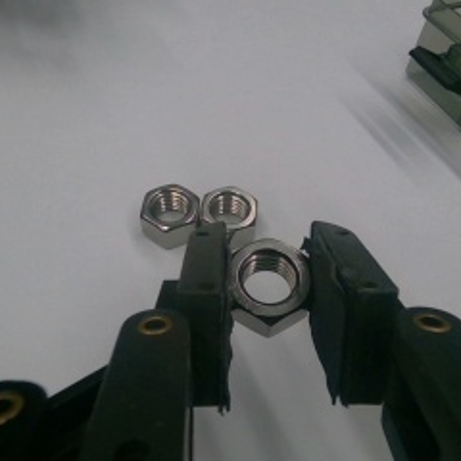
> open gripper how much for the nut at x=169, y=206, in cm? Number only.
2.0
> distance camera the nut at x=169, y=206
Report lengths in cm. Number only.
16.0
